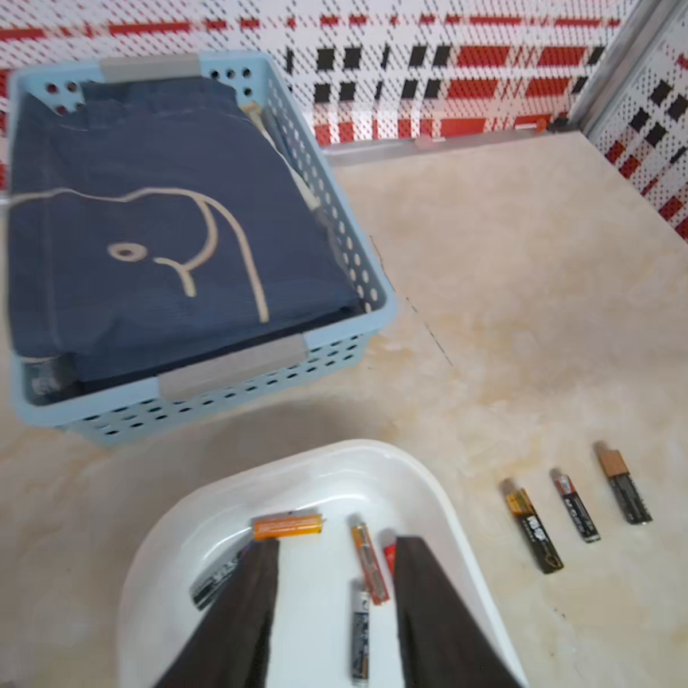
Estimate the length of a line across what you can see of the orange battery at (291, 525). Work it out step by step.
Actual size ≈ 4.3 cm
Opposite edges: (253, 530), (322, 522)
Size in pixels = √((322 − 253)² + (530 − 522)²) = 69 px
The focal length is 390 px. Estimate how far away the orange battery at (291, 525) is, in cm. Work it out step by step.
Distance = focal length × actual size ÷ size in pixels = 390 × 4.3 ÷ 69 = 24.3 cm
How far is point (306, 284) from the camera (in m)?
0.24
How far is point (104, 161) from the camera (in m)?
0.27
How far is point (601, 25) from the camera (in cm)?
47.6
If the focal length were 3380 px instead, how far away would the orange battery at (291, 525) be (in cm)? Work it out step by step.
Distance = focal length × actual size ÷ size in pixels = 3380 × 4.3 ÷ 69 = 210.6 cm
